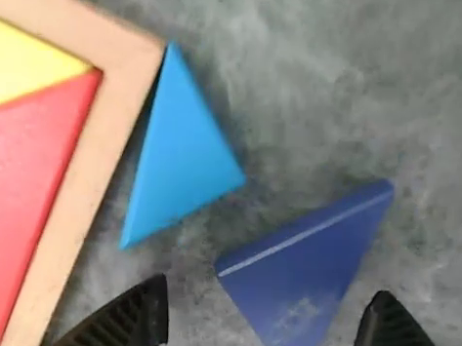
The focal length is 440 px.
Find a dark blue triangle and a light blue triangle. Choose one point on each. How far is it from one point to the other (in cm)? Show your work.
Dark blue triangle: at (307, 272), depth: about 11.6 cm
Light blue triangle: at (179, 154), depth: about 10.1 cm
Difference in the image plane: about 4.4 cm
Depth difference = 11.6 - 10.1 = 1.5 cm
Total distance = sqrt(difference in the image plane^2 + depth difference^2) = sqrt(4.4^2 + 1.5^2) = 4.6 cm
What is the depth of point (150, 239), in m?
0.122
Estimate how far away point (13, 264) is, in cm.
11.4
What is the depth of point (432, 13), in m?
0.096
